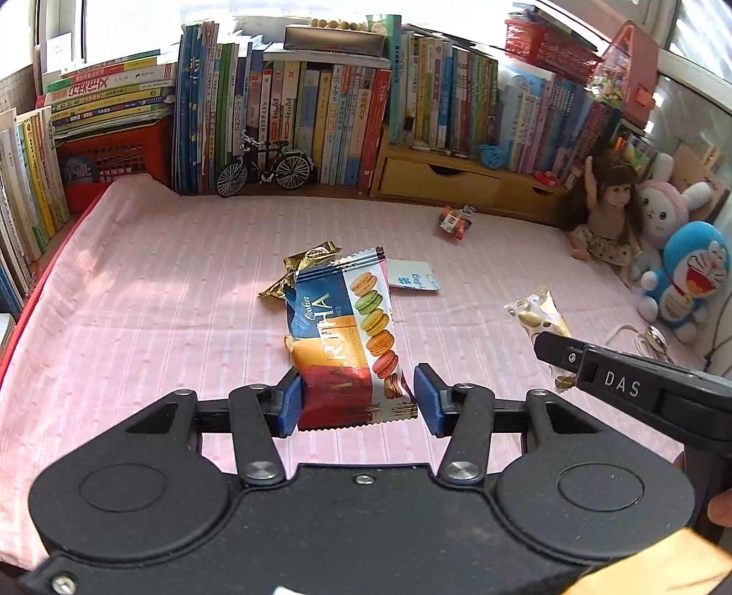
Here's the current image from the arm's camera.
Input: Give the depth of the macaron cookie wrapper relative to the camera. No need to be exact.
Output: 150 mm
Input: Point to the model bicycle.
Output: (266, 167)
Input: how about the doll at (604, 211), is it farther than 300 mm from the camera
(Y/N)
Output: Y
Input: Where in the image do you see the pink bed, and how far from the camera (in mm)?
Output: (160, 321), 344 mm
